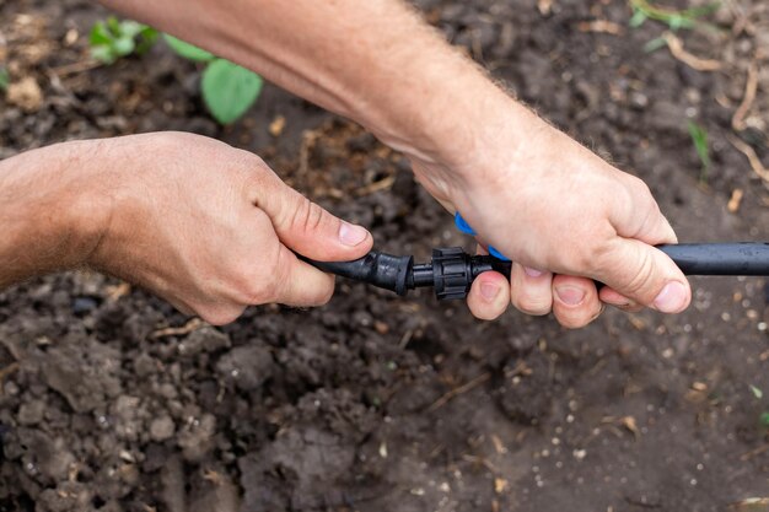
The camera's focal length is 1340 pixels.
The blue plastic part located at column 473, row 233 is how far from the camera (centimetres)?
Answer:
59.2 centimetres.
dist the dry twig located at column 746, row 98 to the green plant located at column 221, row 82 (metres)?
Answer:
0.310 metres.
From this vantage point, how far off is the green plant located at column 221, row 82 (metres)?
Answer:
0.743 metres.
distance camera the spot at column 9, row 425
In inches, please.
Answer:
26.1 inches.
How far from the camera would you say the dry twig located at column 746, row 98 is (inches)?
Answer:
31.4 inches.
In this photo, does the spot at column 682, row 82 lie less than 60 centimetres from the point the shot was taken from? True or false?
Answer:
False.
